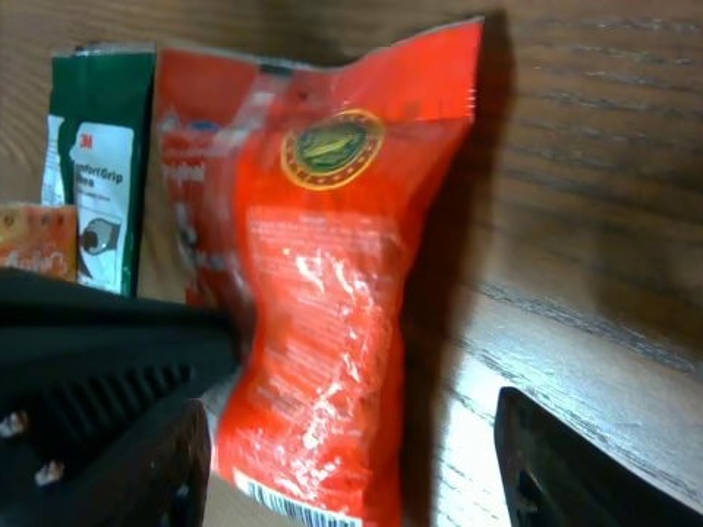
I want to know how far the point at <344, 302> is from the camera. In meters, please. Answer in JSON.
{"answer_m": 0.126}

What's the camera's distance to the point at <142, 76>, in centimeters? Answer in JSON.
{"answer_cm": 24.0}

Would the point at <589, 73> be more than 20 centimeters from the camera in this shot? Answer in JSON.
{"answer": false}

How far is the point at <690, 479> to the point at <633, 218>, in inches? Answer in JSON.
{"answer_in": 2.3}

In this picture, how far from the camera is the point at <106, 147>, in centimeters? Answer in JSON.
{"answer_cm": 25.7}

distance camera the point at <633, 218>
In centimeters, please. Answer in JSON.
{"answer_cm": 11.0}

